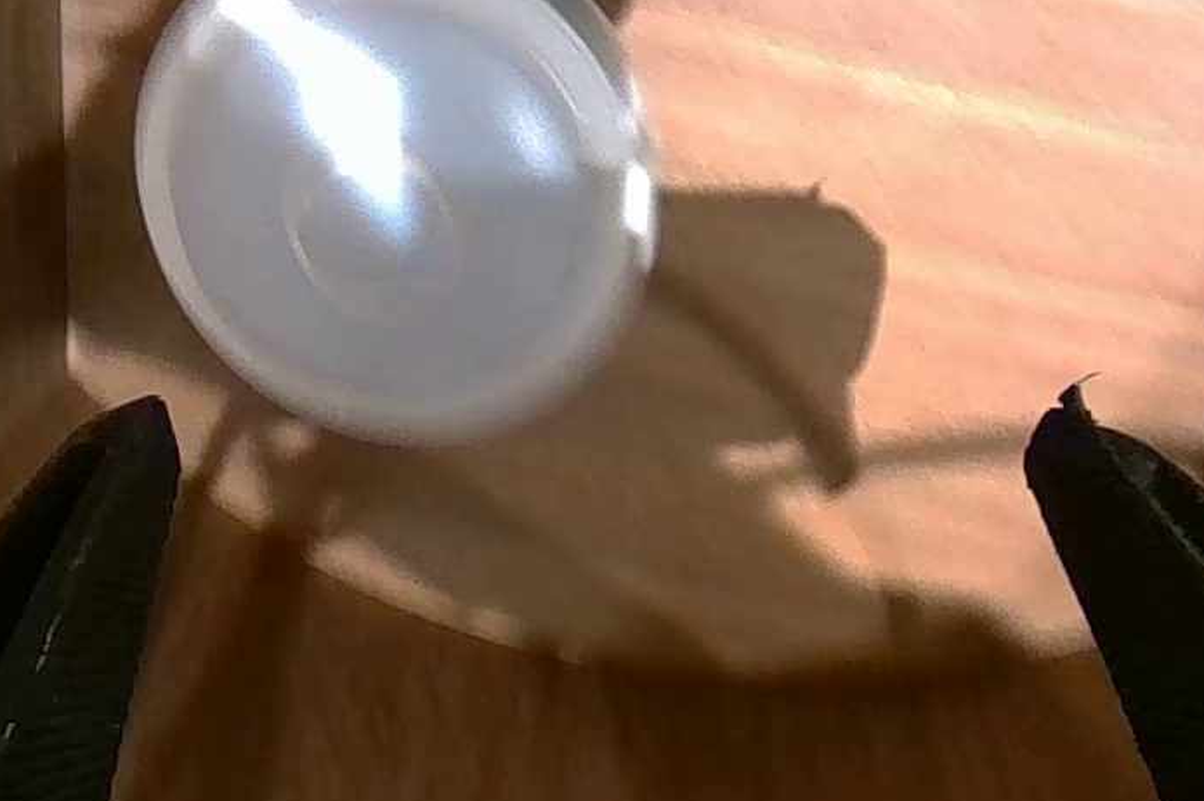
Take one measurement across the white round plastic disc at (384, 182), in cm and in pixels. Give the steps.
Physical size ≈ 9.2 cm
Opposite edges: (147, 224), (643, 137)
Size in pixels = √((643 − 147)² + (224 − 137)²) = 504 px
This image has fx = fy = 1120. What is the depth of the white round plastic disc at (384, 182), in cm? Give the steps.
Distance from the camera = focal length × physical size ÷ size in pixels = 1120 × 9.2 ÷ 504 = 20.4 cm
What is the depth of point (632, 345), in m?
0.23
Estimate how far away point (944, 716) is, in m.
0.26
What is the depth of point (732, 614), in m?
0.27
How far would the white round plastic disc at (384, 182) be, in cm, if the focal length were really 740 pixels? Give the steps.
Distance from the camera = focal length × physical size ÷ size in pixels = 740 × 9.2 ÷ 504 = 13.5 cm
